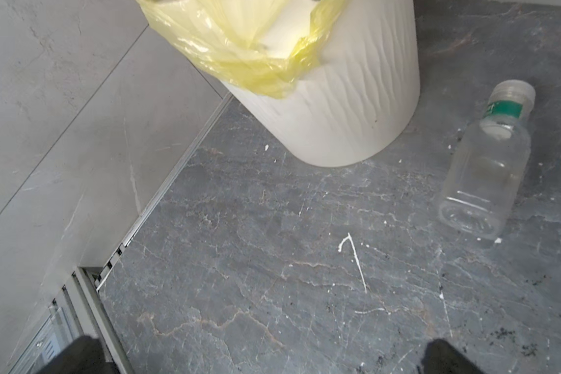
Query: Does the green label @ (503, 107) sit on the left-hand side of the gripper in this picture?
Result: No
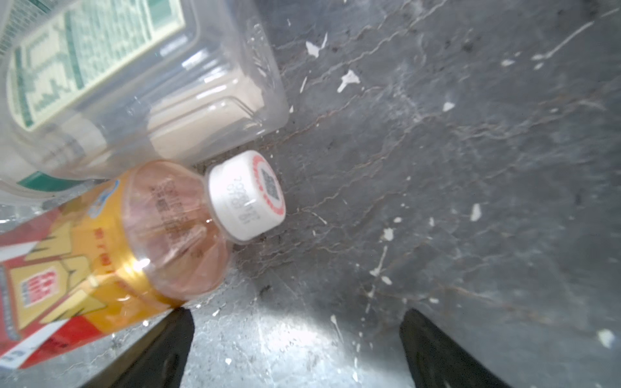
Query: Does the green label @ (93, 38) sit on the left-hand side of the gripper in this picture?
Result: Yes
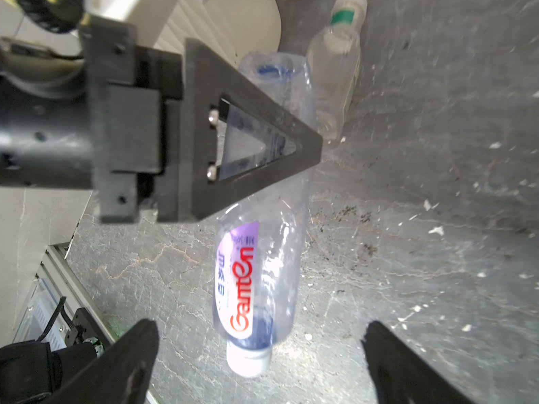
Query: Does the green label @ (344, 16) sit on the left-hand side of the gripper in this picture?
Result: No
